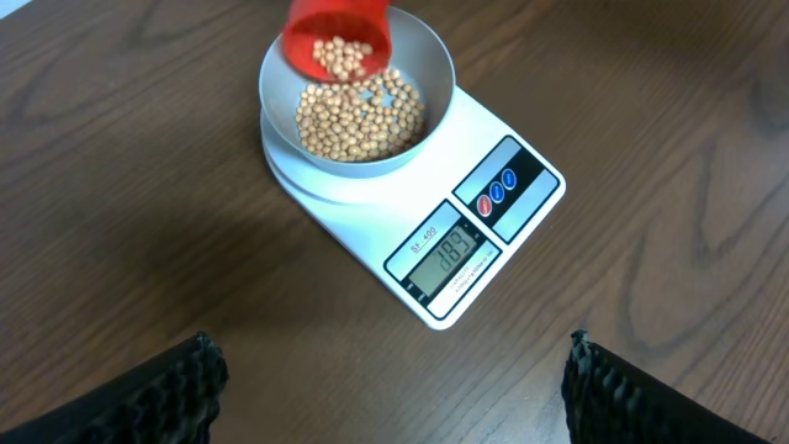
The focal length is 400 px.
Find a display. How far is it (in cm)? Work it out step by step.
Location: (456, 246)
Edges: (419, 286), (467, 235)
Size in the image = √((467 − 419)² + (286 − 235)²) = 70 px
Real size ≈ 5.0 cm
Depth = focal length × real size ÷ size in the image = 400 × 5.0 ÷ 70 = 28.6 cm
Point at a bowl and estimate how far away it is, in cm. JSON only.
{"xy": [421, 54], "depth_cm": 27.3}
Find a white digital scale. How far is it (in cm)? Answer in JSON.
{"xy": [434, 221], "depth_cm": 28.3}
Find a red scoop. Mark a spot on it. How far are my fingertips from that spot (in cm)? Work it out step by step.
Where the fingertips would meet: pixel (393, 364), depth ≈ 9.5 cm
Red scoop: pixel (308, 22), depth ≈ 23.8 cm
Forward = object depth − fingertip depth = 23.8 − 9.5 = 14.3 cm
Right of the fingertips ≈ -5.2 cm
Down from the fingertips ≈ -15.3 cm
Total distance = √(forward² + right² + down²) = √(14.3² + (-5.2)² + (-15.3)²) = 21.6 cm
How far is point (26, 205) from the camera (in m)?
0.299
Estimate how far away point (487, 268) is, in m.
0.279
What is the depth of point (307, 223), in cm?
30.1
